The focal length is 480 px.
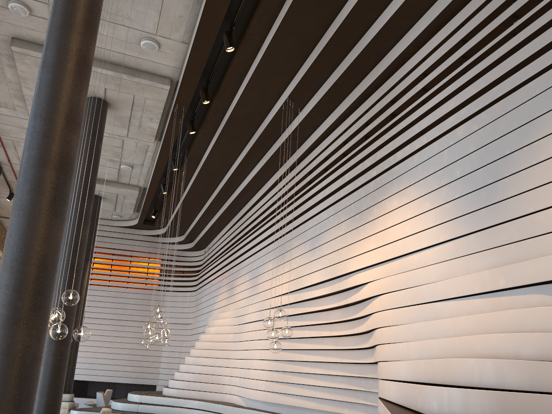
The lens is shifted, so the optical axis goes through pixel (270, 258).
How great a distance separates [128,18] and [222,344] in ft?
21.7

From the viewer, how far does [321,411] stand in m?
7.41

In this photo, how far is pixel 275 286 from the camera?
839 centimetres

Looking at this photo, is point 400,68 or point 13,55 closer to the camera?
point 400,68

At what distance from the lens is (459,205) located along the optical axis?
4.21m

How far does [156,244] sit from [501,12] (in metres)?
13.5

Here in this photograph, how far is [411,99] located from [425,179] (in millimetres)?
1165

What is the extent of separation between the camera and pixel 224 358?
10298mm

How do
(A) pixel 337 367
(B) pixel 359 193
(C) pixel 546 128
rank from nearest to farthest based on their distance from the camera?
(C) pixel 546 128
(B) pixel 359 193
(A) pixel 337 367

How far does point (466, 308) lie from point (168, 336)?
21.1 feet

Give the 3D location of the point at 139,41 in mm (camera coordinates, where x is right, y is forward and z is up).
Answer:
(-1901, 6889, 3148)

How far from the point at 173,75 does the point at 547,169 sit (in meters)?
6.02

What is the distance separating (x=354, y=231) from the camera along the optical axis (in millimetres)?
5942

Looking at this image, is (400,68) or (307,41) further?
(307,41)

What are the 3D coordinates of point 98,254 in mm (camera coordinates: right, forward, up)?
(-5703, 15749, 141)

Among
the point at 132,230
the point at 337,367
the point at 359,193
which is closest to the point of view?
the point at 359,193

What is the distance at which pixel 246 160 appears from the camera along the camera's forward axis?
30.6ft

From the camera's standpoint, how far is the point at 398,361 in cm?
428

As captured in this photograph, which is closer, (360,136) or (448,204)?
(448,204)

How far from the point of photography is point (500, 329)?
334 cm

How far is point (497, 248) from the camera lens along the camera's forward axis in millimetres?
3728

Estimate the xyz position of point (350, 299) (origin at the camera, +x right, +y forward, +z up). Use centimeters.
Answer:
(101, 603, -52)

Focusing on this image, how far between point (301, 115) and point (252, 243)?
342cm
